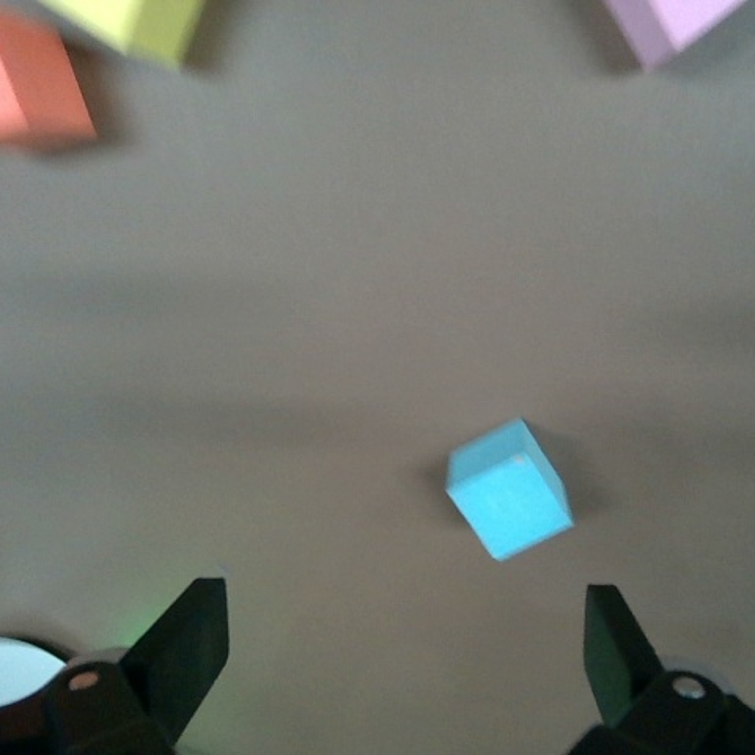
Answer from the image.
For alignment with the orange block at <8, 90>, how should the TCP move sideways and vertically in the tool frame? I need it in centimetres. Just the number. Positive means right and down.
Answer:
[-23.2, -20.9]
Which way is the yellow cube from the fingertips, left or right, and how far? I need it in centimetres. Just the number. Positive means right.
Answer:
-15.5
What lateral offset do the fingertips have to make up to be aligned with the blue block at <505, 486>? I need it in centimetres. Just the number. Use signs: + is right.
Answer:
4.9
For the gripper to line up with the yellow cube, what vertical move in the gripper frame is needed? I need it in centimetres. Just the number. Positive means down.
Answer:
-24.5
How far in front of the end effector tip, along its axis, is the orange block at <8, 90>? I need it in centimetres. Just the number.
Answer:
19.0
Range to the yellow cube? I need it in centimetres. Just the number.
Answer:
34.0
